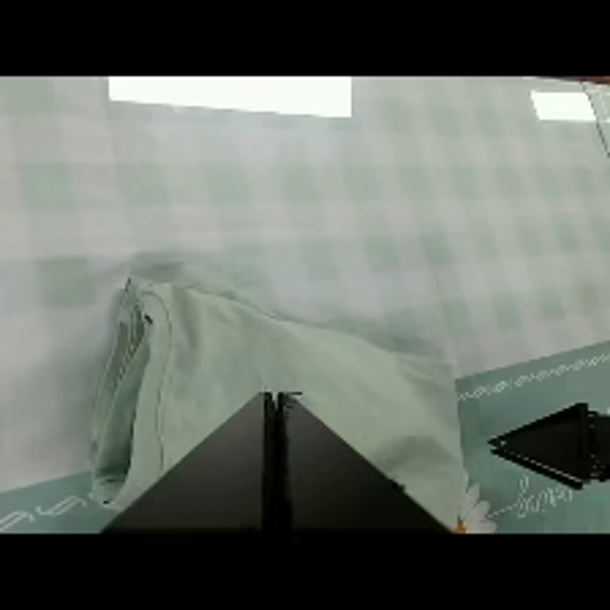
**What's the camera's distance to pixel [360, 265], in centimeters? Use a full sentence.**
Pixel [360, 265] sits 63.7 cm from the camera.

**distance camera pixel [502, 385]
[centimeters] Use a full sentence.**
Pixel [502, 385] appears at a camera distance of 68.7 cm.

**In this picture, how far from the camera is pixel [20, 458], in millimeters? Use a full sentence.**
Looking through the camera, pixel [20, 458] is about 433 mm away.

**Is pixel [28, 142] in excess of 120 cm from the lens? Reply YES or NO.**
NO

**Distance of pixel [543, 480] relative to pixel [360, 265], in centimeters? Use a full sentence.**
Going straight from pixel [360, 265] to pixel [543, 480] covers 29.5 cm.

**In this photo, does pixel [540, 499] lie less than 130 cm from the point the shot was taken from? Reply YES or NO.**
YES

